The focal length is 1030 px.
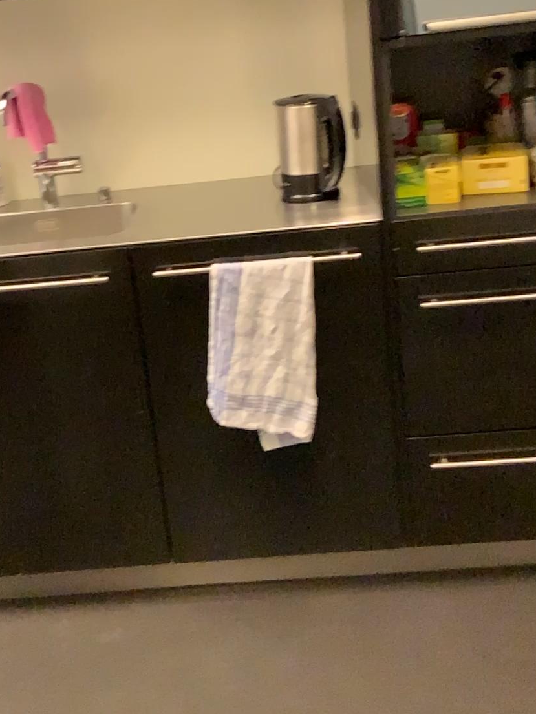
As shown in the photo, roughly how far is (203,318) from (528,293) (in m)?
0.70

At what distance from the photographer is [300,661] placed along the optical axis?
7.48ft

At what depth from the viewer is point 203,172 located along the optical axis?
9.06ft

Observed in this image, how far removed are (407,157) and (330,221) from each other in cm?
32

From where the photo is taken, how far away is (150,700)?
86.7 inches

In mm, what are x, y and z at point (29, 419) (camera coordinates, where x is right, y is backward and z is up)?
(-547, -2362, -144)

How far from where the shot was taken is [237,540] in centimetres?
249

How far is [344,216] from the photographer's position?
2315 mm

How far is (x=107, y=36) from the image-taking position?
2.63 m

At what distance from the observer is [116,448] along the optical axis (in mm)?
2390

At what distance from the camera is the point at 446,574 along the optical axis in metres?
2.53

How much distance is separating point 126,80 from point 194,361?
0.86m

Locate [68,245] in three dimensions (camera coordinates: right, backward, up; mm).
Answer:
(-446, -2268, 248)

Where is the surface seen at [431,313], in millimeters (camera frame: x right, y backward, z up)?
(355, -2267, 97)

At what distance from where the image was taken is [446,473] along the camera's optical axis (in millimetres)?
2399
